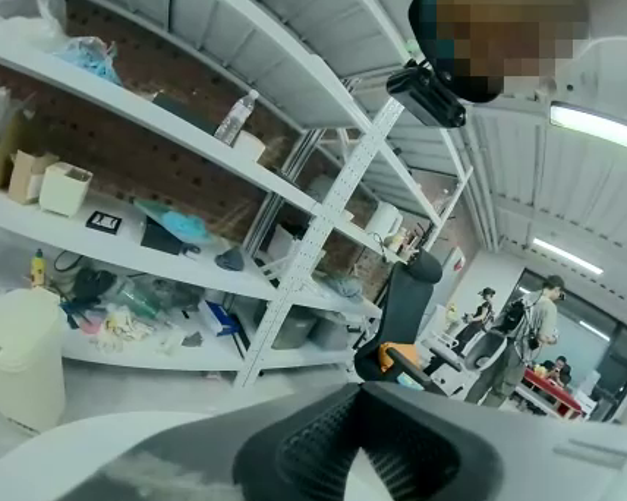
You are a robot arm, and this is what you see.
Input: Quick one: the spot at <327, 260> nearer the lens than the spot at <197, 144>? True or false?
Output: False.
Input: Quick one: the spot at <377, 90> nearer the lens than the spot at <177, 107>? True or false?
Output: False.
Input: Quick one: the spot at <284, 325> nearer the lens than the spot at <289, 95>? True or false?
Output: False.
